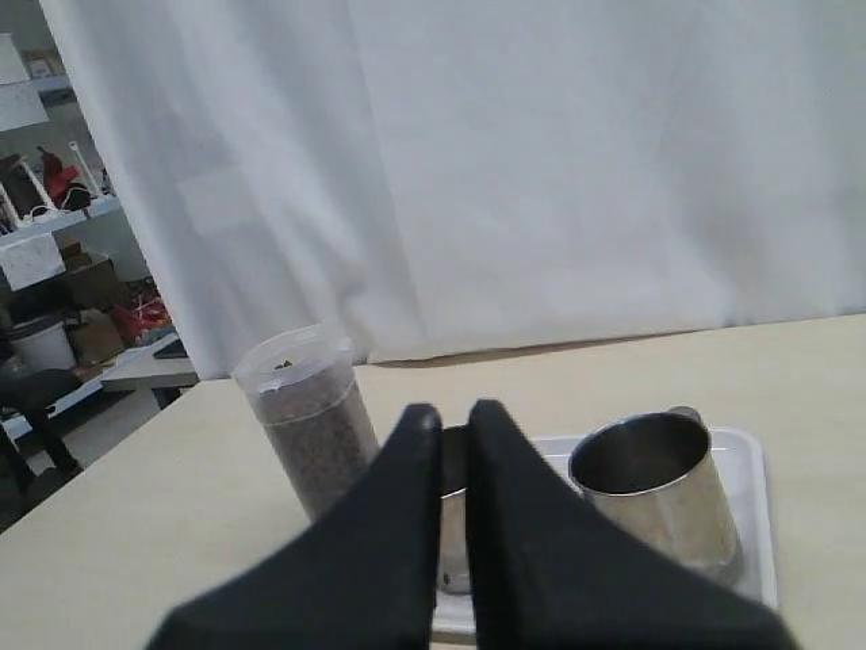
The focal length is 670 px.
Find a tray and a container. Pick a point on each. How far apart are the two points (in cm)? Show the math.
Tray: at (738, 454), depth ~ 48.7 cm
Container: at (295, 378), depth ~ 45.8 cm
Difference in the image plane ~ 32.0 cm
Depth difference = 48.7 - 45.8 = 2.9 cm
Total distance = sqrt(difference in the image plane**2 + depth difference**2) = sqrt(32.0**2 + 2.9**2) = 32.1 cm
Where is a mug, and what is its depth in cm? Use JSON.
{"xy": [644, 467], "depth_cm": 42.7}
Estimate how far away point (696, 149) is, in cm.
61.0
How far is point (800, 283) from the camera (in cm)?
63.5
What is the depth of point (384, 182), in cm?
73.5
